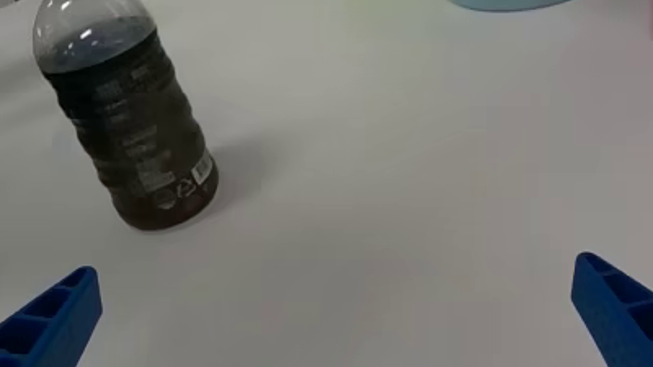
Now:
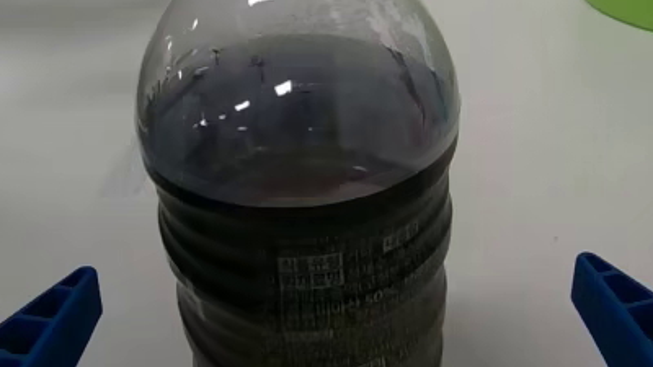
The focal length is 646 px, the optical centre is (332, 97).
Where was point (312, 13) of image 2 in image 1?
[81, 3]
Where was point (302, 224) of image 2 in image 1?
[99, 71]
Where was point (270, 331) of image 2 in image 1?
[105, 120]
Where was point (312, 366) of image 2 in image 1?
[127, 132]
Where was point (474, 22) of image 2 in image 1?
[263, 7]
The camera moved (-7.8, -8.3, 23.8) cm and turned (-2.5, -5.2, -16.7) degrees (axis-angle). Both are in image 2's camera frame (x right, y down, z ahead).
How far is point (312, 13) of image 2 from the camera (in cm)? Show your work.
Same point in image 1: (81, 3)
Lens distortion: small
Corrected for the turn = (81, 3) rotated by (2.5, 5.2, 16.7) degrees = (184, -81)
Parallax in x = 184 − 312 = -128 px
Pixels from centre = 184 − 332 = -148 px
Depth = (focal length × move right − pixels from centre × move ahead) ÷ parallax = (646 × (-7.8) − (-148) × 23.8) ÷ (-128) = (-5038.8 − (-3522.4)) ÷ (-128) = -1516.4 ÷ (-128) = 11.8 cm
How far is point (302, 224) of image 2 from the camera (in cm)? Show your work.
Same point in image 1: (99, 71)
Lens distortion: small
Corrected for the turn = (99, 71) rotated by (2.5, 5.2, 16.7) degrees = (182, -12)
Parallax in y = -12 − 224 = -236 px
Pixels from centre = -12 − 97 = -109 px
Depth = (focal length × move down − pixels from centre × move ahead) ÷ parallax = (646 × (-8.3) − (-109) × 23.8) ÷ (-236) = (-5361.8 − (-2594.2)) ÷ (-236) = -2767.6 ÷ (-236) = 11.7 cm
